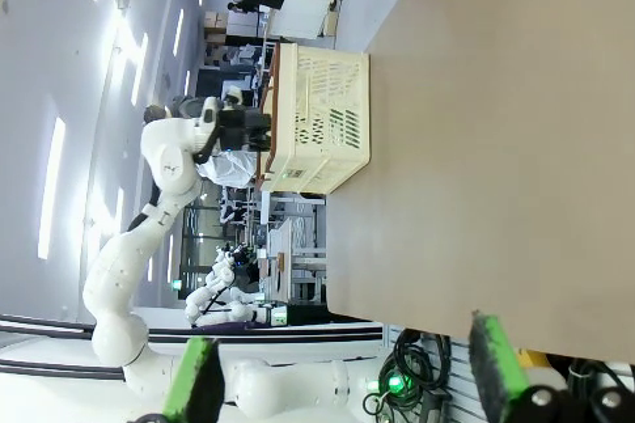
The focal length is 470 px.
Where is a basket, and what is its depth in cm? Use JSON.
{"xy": [317, 91], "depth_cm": 94.6}
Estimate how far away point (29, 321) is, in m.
1.551
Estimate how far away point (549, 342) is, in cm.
40.8
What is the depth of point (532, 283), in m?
0.442
